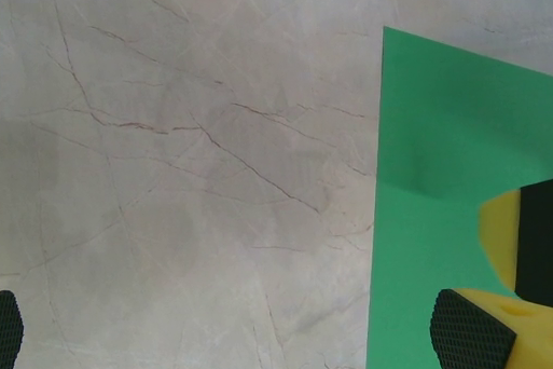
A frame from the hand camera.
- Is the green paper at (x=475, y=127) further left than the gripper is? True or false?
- False
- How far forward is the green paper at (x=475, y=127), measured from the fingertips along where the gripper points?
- 12.8 centimeters
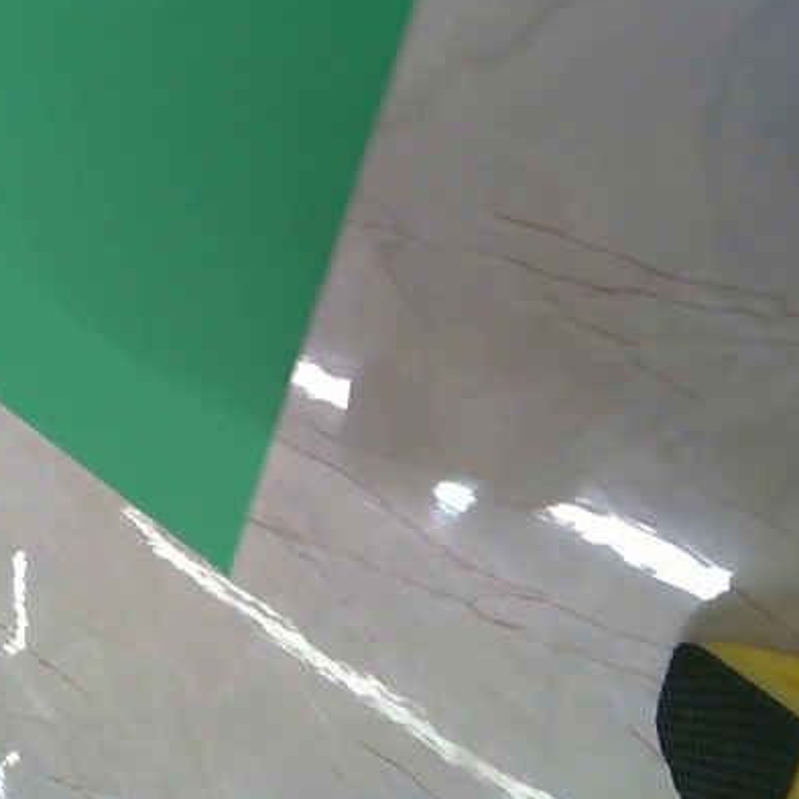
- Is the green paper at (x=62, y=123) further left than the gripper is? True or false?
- True
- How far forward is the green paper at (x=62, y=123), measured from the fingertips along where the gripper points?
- 6.1 centimeters
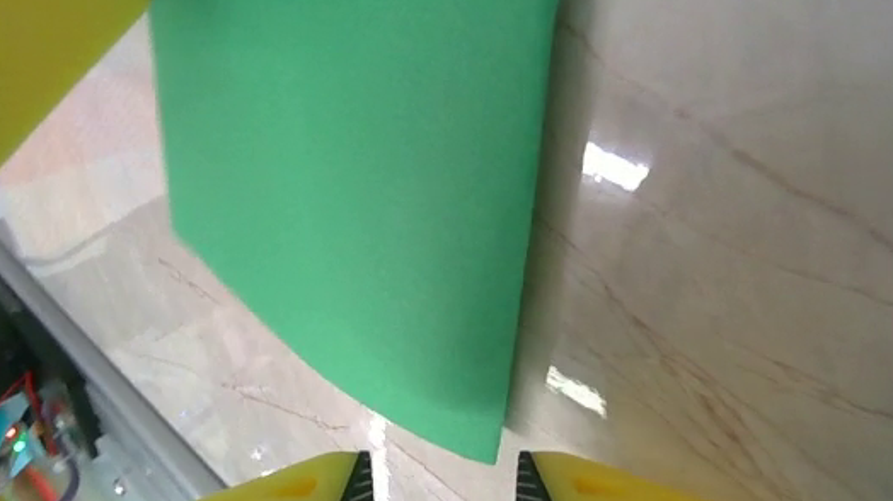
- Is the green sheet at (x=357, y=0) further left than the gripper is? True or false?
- True
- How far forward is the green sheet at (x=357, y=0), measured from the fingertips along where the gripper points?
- 2.8 centimeters
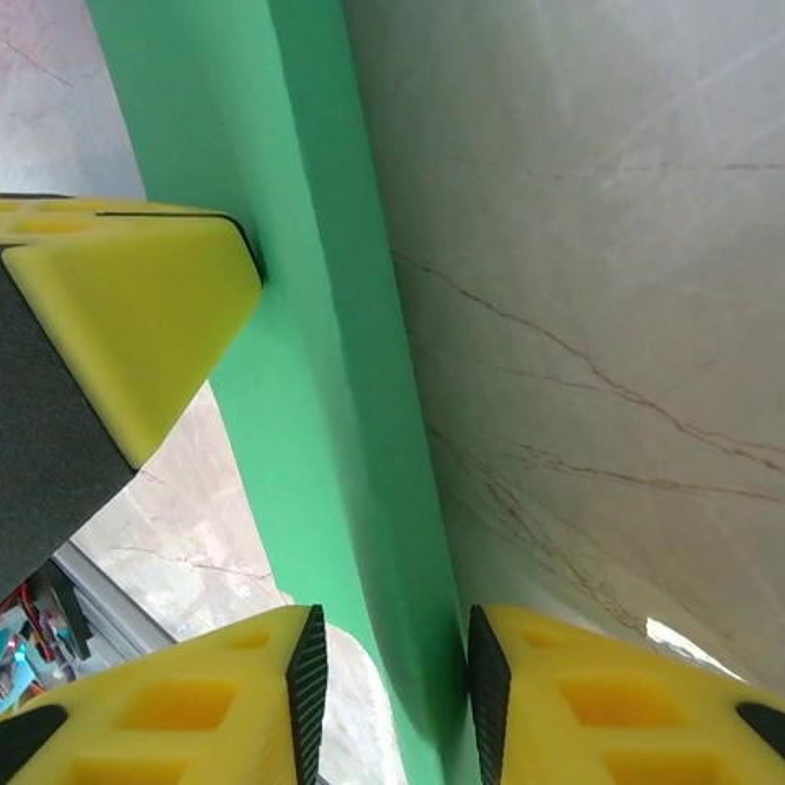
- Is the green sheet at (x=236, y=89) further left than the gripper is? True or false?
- True
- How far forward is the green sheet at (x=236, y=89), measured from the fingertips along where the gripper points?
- 3.8 centimeters
